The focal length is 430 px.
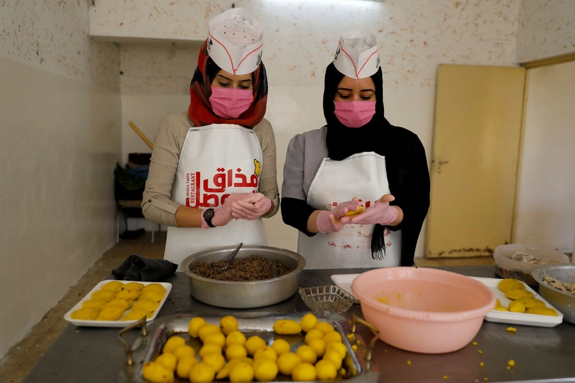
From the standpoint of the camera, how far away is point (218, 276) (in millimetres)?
1341

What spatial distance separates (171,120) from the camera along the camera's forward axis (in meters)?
1.79

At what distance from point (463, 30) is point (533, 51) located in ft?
2.25

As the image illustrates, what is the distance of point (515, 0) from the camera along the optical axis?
4.36 meters

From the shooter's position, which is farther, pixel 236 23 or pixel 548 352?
pixel 236 23

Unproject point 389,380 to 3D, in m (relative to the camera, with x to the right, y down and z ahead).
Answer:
(0.22, 0.41, 0.94)

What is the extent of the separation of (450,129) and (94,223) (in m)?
3.70

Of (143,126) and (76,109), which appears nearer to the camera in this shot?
(76,109)

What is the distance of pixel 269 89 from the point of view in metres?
4.17

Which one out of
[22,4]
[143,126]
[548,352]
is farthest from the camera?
[143,126]

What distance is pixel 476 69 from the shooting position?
4.36 meters

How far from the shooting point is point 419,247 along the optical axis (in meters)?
4.64

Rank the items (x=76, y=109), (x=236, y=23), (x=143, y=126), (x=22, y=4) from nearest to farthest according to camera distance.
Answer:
(x=236, y=23) → (x=22, y=4) → (x=76, y=109) → (x=143, y=126)

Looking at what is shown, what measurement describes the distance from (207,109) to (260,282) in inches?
34.2

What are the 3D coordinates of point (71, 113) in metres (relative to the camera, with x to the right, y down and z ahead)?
(-1.80, -0.65, 3.61)

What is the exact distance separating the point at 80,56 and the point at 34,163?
1.37m

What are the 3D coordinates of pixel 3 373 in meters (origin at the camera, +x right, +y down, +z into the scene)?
(-1.55, 1.00, 2.37)

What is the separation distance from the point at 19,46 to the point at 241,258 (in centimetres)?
224

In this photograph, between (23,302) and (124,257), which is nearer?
(23,302)

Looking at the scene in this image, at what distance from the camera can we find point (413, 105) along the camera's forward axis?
4.37 meters

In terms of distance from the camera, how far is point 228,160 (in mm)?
1822

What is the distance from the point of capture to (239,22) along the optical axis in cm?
171

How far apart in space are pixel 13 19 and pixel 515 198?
15.5 feet
